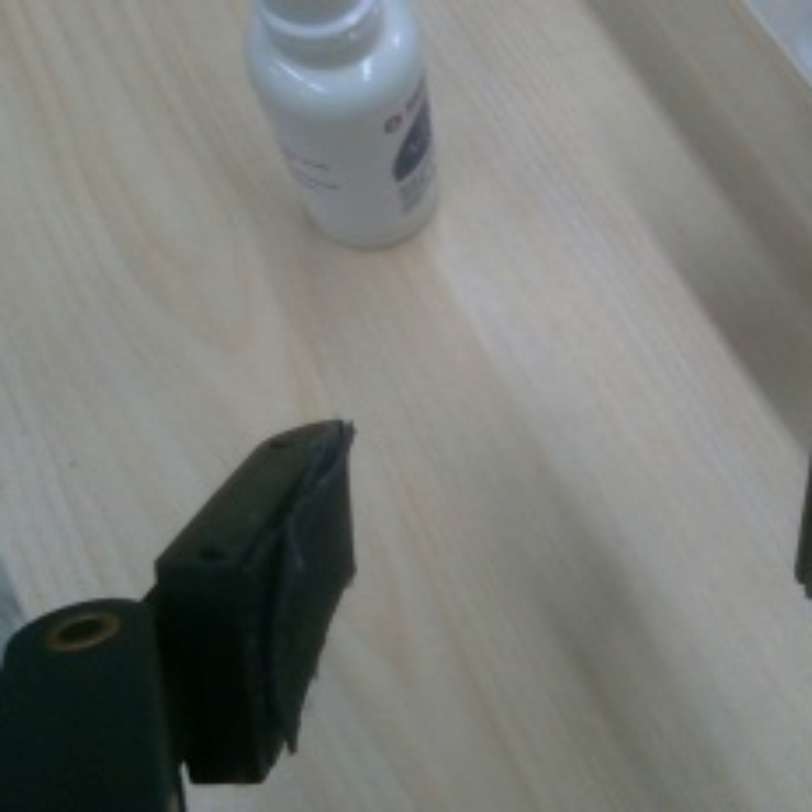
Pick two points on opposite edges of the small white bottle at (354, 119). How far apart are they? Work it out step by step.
True size ≈ 2.9 cm
Opposite edges: (273, 129), (430, 110)
Apparent size = sqrt((430 - 273)^2 + (129 - 110)^2) = 158 px
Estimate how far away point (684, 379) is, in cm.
16.9
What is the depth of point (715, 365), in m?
0.170
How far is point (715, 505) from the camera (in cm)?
16.2
